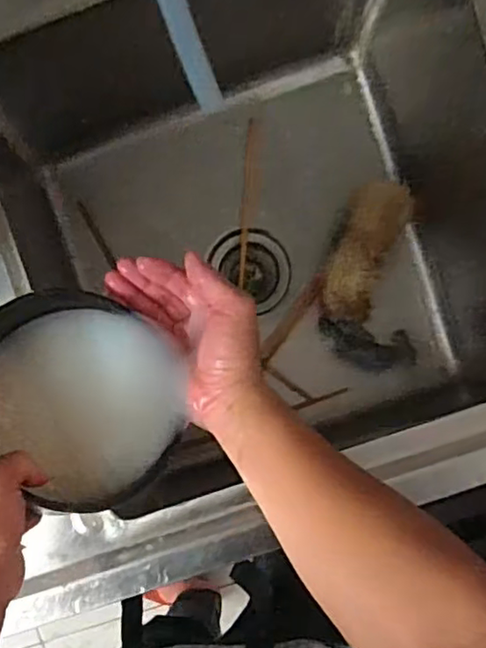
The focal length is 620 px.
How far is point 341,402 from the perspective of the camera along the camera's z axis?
2.880 ft

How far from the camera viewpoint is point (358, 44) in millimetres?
932

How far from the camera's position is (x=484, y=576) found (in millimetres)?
337

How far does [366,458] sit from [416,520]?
0.232m

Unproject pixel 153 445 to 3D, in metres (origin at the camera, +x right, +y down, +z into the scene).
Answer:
(-0.074, 0.103, 0.492)

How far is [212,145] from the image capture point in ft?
3.112

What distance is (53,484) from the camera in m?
0.470

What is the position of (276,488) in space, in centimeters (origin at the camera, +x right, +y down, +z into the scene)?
(2.3, 12.1, 43.2)

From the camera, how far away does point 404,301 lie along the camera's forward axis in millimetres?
901

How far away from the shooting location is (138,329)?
1.667 ft

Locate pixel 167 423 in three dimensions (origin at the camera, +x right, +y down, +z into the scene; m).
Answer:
(-0.062, 0.086, 0.495)

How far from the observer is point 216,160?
3.138ft

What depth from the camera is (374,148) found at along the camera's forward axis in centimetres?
94.6
